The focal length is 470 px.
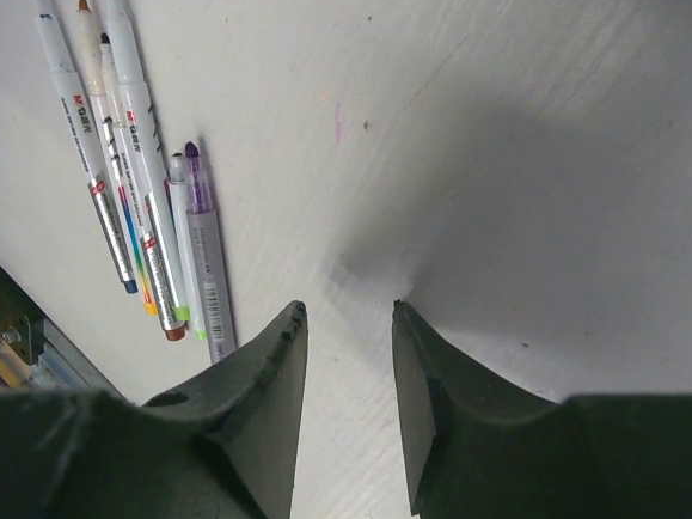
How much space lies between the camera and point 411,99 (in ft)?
0.398

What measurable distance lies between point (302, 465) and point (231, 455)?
181mm

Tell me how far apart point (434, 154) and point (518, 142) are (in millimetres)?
22

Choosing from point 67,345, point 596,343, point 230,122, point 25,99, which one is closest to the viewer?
point 596,343

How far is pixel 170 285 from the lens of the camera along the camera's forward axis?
0.672ft

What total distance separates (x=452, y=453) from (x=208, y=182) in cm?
14.3

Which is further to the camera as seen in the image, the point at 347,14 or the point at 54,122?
the point at 54,122

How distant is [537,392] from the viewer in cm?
13.6

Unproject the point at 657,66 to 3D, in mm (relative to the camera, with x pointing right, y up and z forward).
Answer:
(63, 39, 91)

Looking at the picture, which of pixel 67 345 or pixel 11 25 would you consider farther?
pixel 67 345

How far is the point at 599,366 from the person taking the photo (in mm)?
122

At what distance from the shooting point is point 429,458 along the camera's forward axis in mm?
79

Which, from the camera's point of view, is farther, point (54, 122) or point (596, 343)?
point (54, 122)

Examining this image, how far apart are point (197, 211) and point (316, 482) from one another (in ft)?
0.450

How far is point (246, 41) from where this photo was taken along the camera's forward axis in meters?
0.142

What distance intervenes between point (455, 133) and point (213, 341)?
5.35 inches

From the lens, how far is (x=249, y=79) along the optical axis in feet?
0.484

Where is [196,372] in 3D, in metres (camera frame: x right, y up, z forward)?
(-0.076, -0.058, 0.239)

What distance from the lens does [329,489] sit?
21.6cm

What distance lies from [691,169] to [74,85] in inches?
8.42

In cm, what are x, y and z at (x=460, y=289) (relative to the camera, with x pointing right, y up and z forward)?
(3.4, -0.9, 13.6)

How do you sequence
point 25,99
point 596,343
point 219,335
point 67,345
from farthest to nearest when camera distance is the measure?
point 67,345 → point 25,99 → point 219,335 → point 596,343

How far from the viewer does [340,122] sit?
136 millimetres
